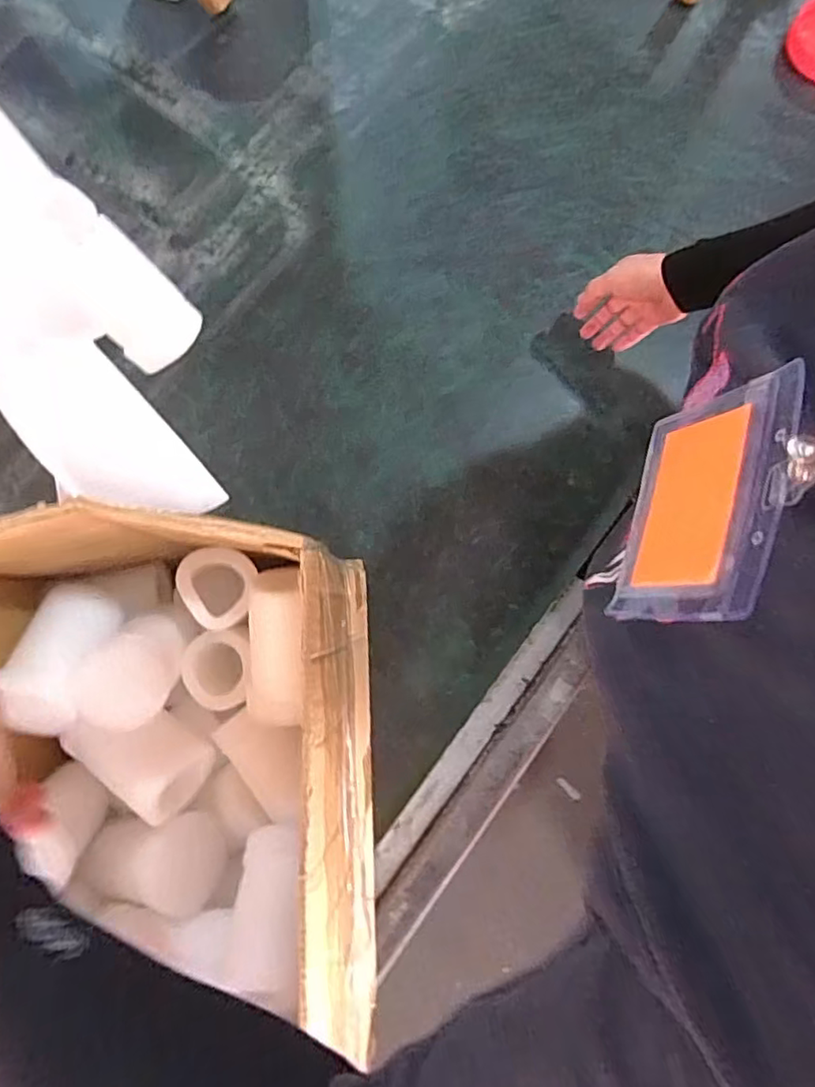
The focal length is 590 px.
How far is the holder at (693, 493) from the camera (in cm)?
24.4
